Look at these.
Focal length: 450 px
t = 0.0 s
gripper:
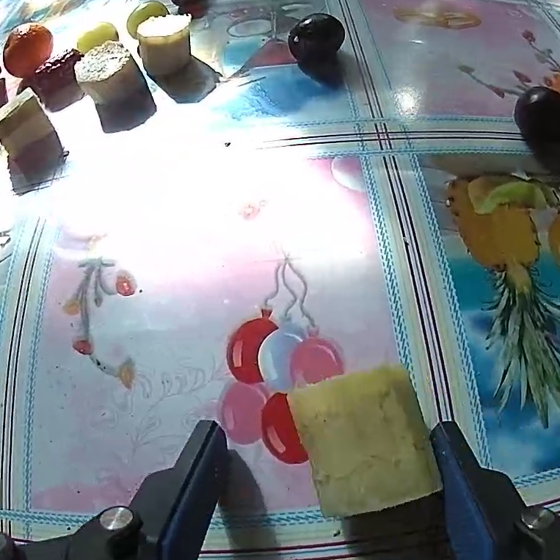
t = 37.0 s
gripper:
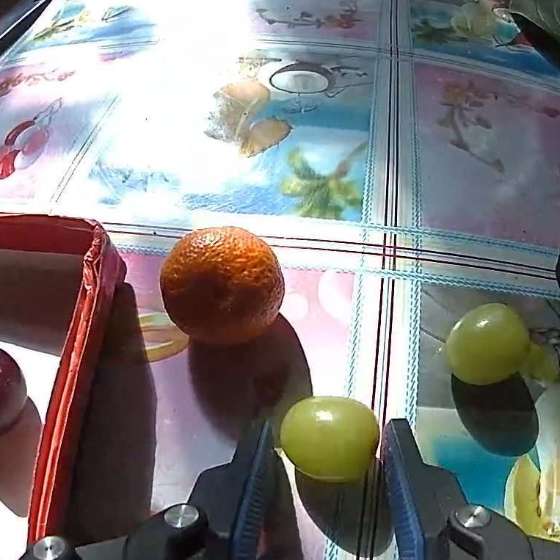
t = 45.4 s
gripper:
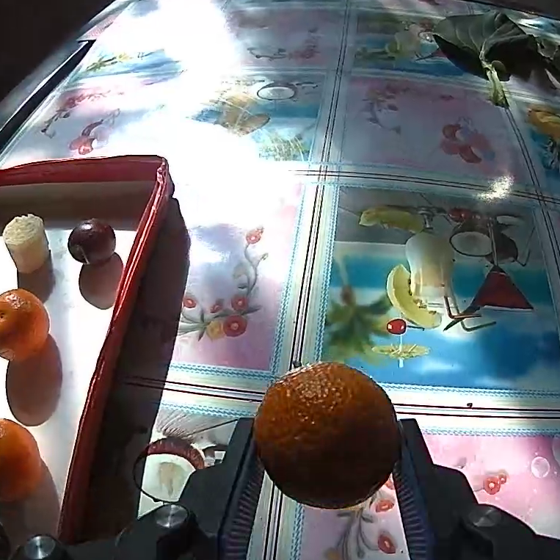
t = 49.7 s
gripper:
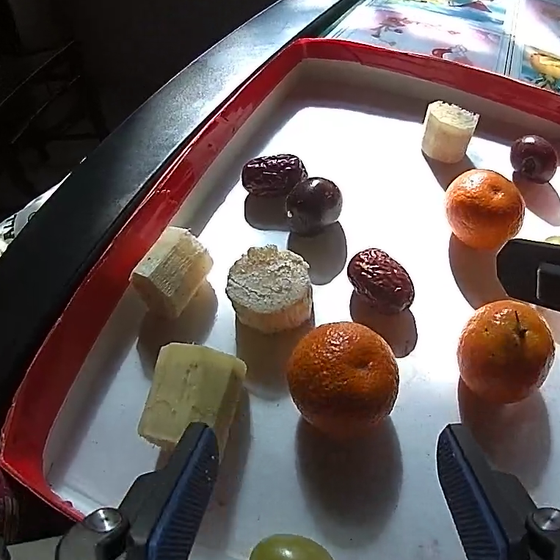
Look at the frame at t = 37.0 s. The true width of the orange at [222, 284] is 3.5 cm.
